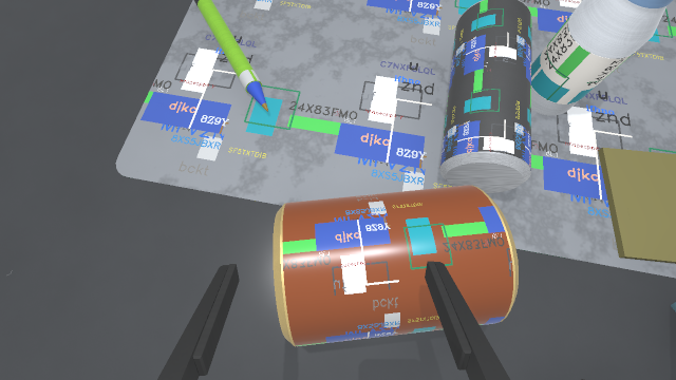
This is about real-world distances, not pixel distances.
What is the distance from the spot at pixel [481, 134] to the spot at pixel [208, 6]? 24.5 centimetres
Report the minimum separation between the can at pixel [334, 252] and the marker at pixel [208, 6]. 9.2 centimetres
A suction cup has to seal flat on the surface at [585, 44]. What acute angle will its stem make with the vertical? 90°
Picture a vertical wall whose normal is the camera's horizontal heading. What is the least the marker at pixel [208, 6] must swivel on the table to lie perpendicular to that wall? 30°
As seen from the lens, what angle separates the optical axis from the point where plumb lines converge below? 21°
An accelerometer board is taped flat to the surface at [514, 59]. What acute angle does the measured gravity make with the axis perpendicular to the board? 13°
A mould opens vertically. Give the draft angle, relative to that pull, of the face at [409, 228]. 76°
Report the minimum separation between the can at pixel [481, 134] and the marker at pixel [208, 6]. 13.0 centimetres
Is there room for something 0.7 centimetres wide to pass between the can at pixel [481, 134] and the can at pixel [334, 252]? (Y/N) Y
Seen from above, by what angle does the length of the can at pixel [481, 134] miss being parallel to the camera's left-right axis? 78°
